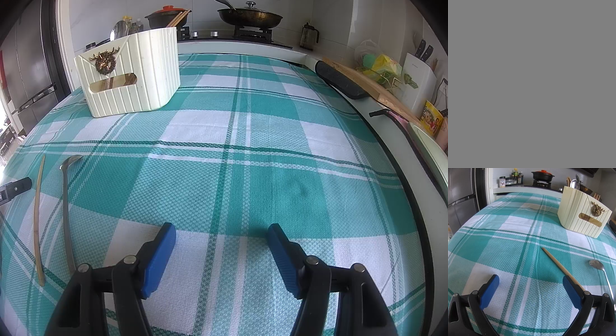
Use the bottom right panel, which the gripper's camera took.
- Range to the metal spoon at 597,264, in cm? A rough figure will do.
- 13 cm.
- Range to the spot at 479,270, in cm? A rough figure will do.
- 11 cm.
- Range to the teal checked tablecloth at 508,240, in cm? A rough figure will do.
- 16 cm.
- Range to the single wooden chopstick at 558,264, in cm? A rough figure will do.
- 13 cm.
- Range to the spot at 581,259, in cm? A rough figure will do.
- 15 cm.
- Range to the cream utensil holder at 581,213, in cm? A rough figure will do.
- 17 cm.
